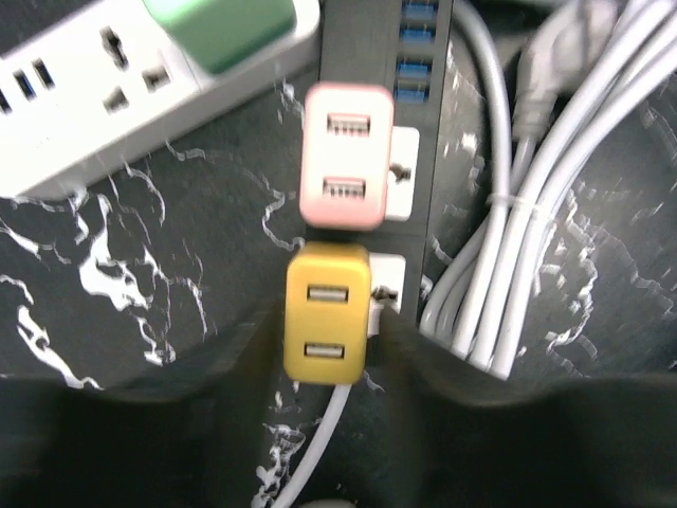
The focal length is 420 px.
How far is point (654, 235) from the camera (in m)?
0.19
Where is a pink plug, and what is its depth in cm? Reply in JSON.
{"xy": [346, 158], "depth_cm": 11.8}
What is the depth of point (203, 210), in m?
0.20
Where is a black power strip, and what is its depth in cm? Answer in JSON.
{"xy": [360, 42], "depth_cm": 15.7}
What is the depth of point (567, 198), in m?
0.19
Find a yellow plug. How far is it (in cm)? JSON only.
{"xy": [327, 326], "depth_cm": 12.5}
